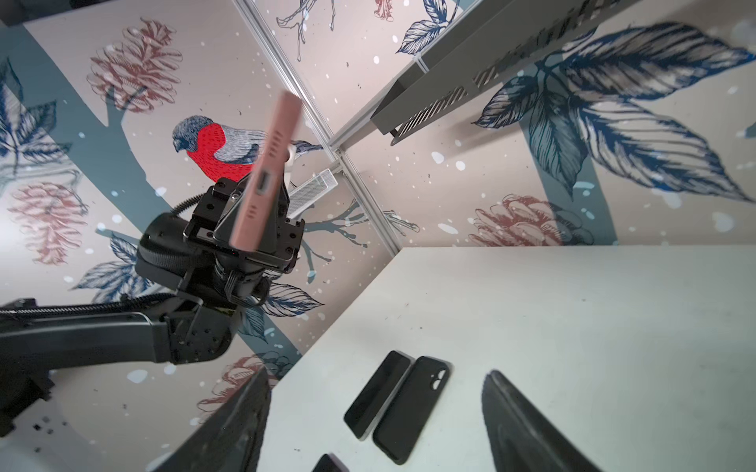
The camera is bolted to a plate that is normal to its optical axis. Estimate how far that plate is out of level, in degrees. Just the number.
73
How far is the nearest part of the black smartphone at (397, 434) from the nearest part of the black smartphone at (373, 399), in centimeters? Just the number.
2.1
